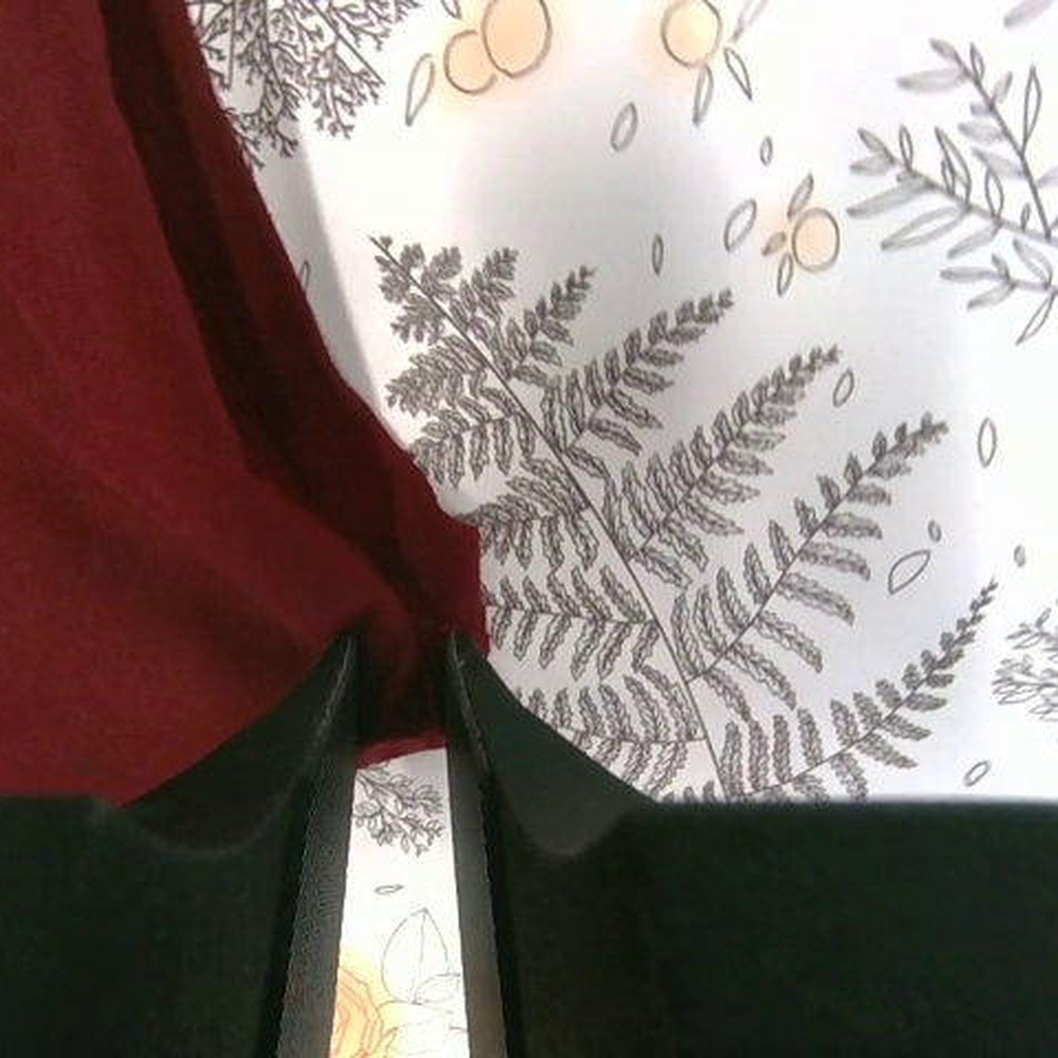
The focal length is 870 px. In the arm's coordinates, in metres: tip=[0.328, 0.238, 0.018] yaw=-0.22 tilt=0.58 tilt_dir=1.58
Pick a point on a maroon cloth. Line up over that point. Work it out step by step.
Maroon cloth: pixel (51, 490)
Where the gripper would land: (402, 644)
Offset right in the image ≈ -0.057 m
Offset up in the image ≈ 0.028 m
Image right, in the arm's axes = (cos(yaw), sin(yaw)) = (cos(-0.22), sin(-0.22)) = (0.976, -0.218)
Image up, in the arm's axes = (-sin(yaw), cos(yaw)) = (0.218, 0.976)
Move = offset right × image right + offset up × image up = -0.057 × (0.976, -0.218) + 0.028 × (0.218, 0.976) = (-0.050, 0.040) m
Target = tip + move = (0.328, 0.238) + (-0.050, 0.040) = (0.278, 0.278) m
Distance to move = √((-0.050)² + 0.040²) = 0.064 m
Lined up before the move (within 0.02 m)? 0.064 ≥ 0.02, so no
